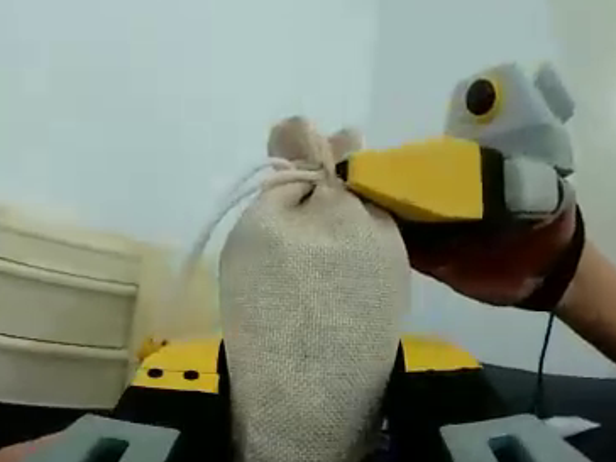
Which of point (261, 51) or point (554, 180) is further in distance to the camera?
point (261, 51)

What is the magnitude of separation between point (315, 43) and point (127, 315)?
674 millimetres

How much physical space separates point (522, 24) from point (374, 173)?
0.838 meters

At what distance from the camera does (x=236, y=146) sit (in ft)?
1.932

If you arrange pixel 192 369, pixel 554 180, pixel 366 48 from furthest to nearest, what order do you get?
pixel 366 48 > pixel 554 180 > pixel 192 369

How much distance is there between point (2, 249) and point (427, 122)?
817 mm

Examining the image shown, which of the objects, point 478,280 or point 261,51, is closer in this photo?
point 478,280

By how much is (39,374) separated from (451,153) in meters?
0.310

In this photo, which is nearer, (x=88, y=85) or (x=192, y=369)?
(x=192, y=369)

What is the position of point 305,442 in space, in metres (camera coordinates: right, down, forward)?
(0.000, 0.059, 0.086)

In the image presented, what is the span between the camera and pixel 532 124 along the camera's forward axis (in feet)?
0.514

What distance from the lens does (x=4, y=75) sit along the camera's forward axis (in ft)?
0.955

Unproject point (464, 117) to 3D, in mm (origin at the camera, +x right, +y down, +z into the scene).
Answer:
(95, -65, 193)

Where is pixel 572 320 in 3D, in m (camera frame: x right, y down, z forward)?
(0.188, 0.073, 0.200)

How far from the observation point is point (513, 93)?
164mm

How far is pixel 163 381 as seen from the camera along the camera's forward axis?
0.083 meters

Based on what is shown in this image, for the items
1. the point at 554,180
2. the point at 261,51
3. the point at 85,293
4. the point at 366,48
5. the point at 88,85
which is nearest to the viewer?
the point at 554,180

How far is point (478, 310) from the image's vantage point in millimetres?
653

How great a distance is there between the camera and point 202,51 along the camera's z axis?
51.0 centimetres

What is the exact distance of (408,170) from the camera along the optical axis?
101 mm

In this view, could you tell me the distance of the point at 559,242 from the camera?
6.50 inches

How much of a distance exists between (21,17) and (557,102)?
22.39 inches

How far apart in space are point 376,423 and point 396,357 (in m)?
0.022
